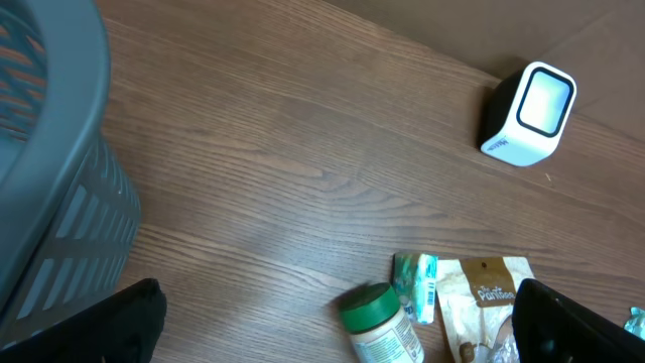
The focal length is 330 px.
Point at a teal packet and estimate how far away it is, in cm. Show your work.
Position in the image: (415, 265)
Endpoints: (412, 321), (416, 253)
Size in the image = sqrt((416 - 412)^2 + (321 - 253)^2) = 68 px
True size: about 7.6 cm
Depth = focal length * true size / size in the image = 330 * 7.6 / 68 = 36.9 cm
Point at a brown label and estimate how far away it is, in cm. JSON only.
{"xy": [487, 272], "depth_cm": 43.9}
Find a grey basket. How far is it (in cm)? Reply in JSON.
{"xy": [71, 210], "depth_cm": 17.3}
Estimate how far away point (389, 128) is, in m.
0.464
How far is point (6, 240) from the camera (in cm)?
11.0
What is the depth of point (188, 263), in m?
0.358
